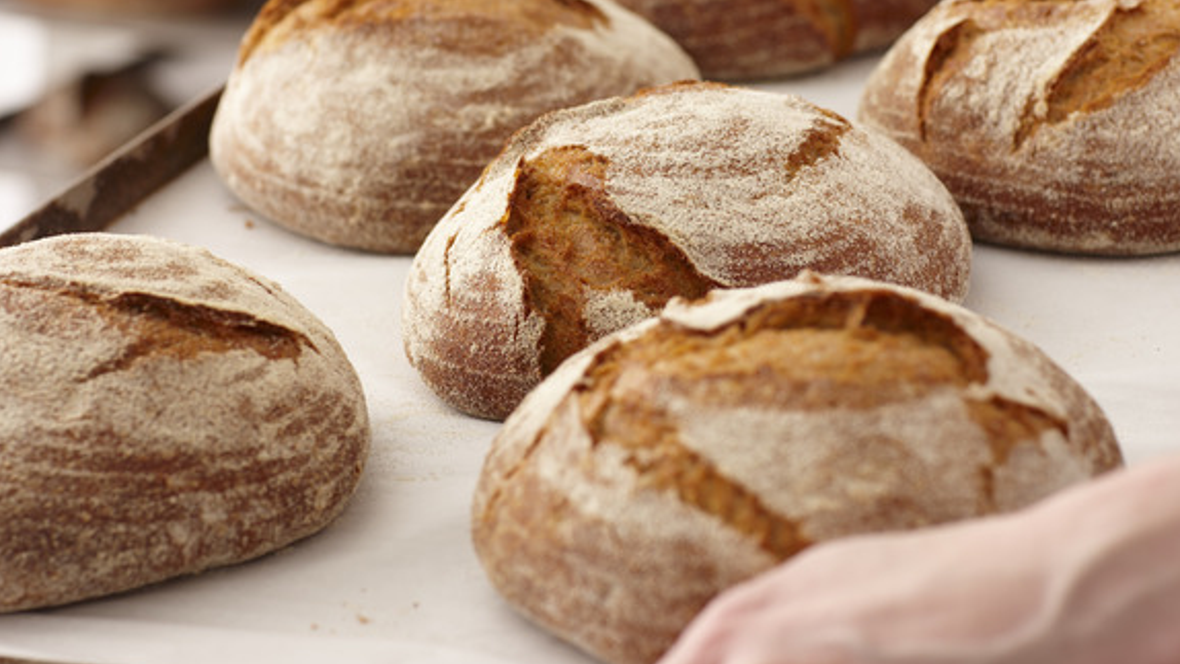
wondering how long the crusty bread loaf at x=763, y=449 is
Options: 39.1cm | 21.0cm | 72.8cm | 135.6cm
21.0cm
